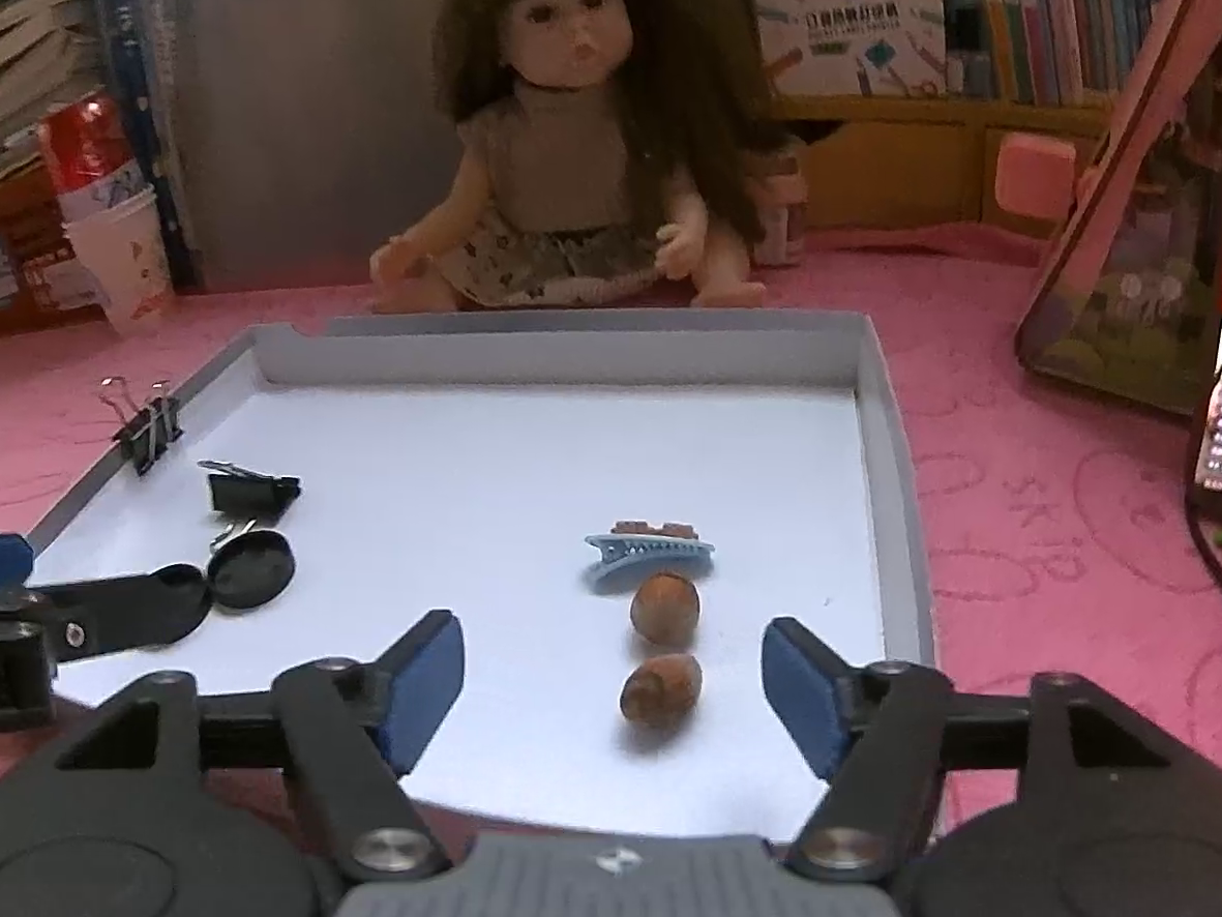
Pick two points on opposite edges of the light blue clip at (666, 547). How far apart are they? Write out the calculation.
True span ≈ 3.2 cm
Edges: (601, 558), (704, 542)
Span in pixels = √((704 − 601)² + (558 − 542)²) = 104 px
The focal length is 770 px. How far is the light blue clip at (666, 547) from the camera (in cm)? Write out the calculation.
Depth = focal length × true span ÷ span in pixels = 770 × 3.2 ÷ 104 = 23.7 cm
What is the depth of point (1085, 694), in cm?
7.8
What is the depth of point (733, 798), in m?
0.175
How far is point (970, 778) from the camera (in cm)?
15.6
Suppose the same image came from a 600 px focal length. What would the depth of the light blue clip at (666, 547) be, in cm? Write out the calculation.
Depth = focal length × true span ÷ span in pixels = 600 × 3.2 ÷ 104 = 18.5 cm
